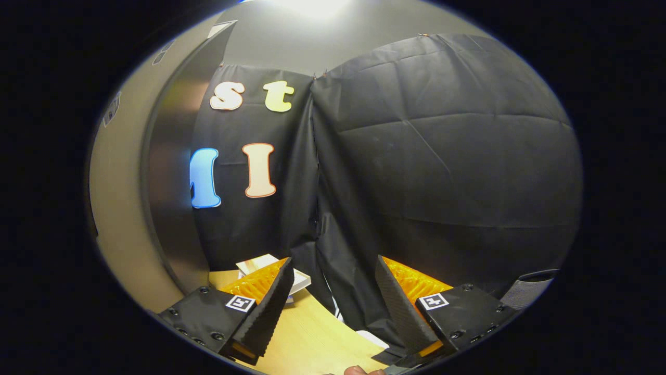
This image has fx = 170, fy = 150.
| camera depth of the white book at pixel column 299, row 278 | 48.6 cm. |
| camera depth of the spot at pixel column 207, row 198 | 55.2 cm. |
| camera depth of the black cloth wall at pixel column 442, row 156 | 41.4 cm. |
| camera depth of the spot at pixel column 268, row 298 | 7.3 cm. |
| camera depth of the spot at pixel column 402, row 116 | 48.5 cm. |
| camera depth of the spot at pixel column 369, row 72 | 54.7 cm. |
